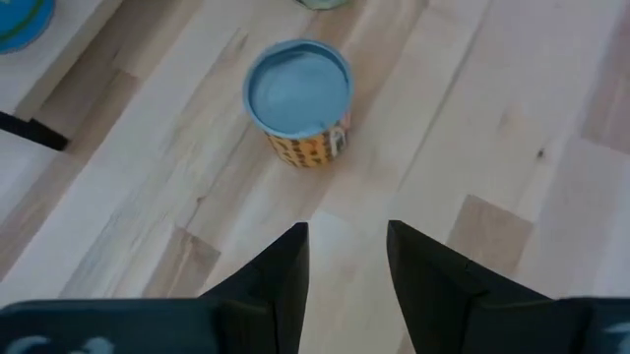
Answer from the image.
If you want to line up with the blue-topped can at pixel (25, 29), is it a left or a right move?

Left, no doubt.

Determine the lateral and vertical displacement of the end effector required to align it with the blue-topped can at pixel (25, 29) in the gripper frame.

Move the gripper 209 millimeters left and 78 millimeters up.

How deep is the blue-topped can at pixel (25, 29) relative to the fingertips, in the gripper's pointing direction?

Approximately 139 millimeters.

